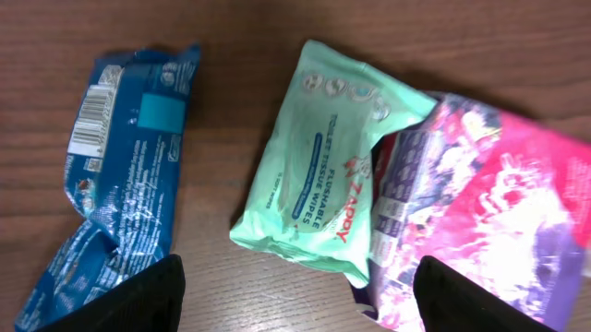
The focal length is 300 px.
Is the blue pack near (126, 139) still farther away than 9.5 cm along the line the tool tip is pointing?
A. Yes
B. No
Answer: B
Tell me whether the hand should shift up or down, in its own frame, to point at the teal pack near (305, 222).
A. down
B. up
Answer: A
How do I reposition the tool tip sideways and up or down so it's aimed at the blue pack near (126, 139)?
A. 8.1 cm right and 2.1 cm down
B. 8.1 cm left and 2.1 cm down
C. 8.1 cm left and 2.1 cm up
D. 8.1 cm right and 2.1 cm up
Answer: C
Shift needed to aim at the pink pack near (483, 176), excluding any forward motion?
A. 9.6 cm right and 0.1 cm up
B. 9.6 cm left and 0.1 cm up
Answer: A
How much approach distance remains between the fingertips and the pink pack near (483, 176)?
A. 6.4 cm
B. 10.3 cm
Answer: A
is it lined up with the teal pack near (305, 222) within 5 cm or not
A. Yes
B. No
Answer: A
